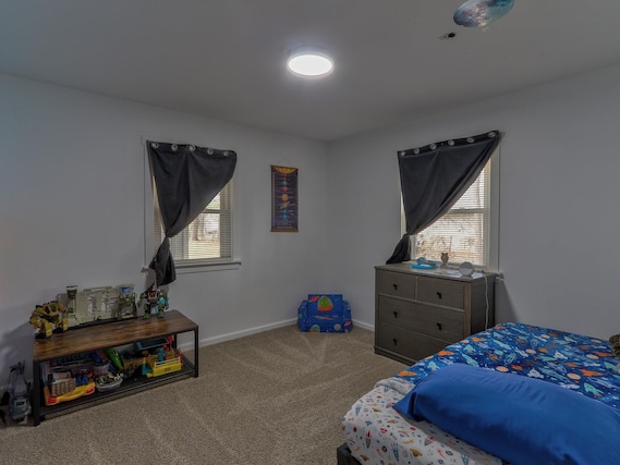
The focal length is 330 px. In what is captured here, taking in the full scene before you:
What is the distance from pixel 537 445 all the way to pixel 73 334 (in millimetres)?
3025

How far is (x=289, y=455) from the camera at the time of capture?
1873 mm

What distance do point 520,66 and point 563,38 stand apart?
1.24ft

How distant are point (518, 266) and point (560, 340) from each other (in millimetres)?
775

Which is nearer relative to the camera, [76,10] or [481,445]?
[481,445]

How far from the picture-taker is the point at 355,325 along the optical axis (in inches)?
166

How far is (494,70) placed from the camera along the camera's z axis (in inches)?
95.0

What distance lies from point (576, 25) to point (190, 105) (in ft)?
9.85

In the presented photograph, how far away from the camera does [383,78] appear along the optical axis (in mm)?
2566

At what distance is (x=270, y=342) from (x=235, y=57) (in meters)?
2.78

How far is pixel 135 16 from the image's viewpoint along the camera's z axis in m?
1.83

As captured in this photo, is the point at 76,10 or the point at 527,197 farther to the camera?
the point at 527,197

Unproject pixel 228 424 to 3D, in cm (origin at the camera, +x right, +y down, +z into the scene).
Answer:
(-54, 127, 219)

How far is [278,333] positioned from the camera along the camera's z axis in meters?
3.92

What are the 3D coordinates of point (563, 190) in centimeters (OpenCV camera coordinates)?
(203, -34, 256)

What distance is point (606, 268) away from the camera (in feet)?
7.77

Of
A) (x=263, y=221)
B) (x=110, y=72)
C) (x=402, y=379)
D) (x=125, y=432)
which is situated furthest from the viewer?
(x=263, y=221)

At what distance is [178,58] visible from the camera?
7.46 feet

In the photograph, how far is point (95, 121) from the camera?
293cm

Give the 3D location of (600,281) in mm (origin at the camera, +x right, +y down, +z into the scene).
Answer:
(2173, 366, 2389)

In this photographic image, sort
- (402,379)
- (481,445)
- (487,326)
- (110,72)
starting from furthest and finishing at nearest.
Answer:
(487,326), (110,72), (402,379), (481,445)

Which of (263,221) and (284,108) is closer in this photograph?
(284,108)

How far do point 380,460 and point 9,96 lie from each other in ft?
11.5
